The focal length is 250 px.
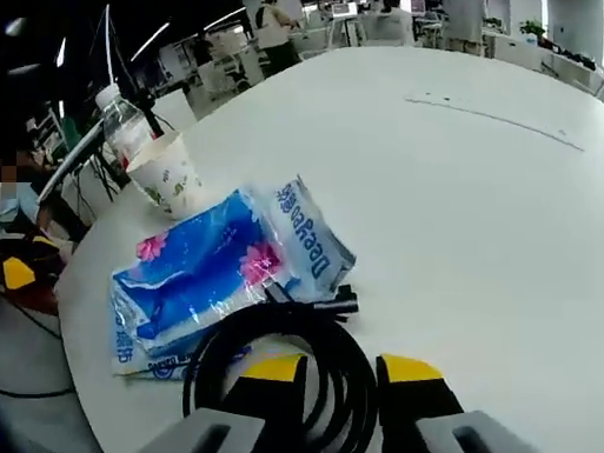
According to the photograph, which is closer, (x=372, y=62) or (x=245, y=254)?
(x=245, y=254)

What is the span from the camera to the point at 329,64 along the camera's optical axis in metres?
0.609

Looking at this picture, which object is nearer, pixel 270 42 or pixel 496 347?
pixel 496 347

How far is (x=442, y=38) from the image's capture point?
69.92 inches

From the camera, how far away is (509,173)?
17.3cm

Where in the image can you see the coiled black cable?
(358, 387)

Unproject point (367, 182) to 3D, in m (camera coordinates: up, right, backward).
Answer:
(0.039, 0.057, -0.211)

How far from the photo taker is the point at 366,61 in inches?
21.85

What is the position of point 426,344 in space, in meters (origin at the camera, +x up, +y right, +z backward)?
(-0.065, 0.067, -0.112)

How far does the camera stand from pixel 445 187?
18.3 centimetres

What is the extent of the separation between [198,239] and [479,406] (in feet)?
0.716

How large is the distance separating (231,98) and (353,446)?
3.981 m

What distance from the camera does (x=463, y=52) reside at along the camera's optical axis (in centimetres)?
164.5

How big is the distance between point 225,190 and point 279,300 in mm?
168

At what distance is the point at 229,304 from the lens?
0.150m

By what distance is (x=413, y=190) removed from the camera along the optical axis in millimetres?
191

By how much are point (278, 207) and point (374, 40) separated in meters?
2.614

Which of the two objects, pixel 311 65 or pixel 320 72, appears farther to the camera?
pixel 311 65
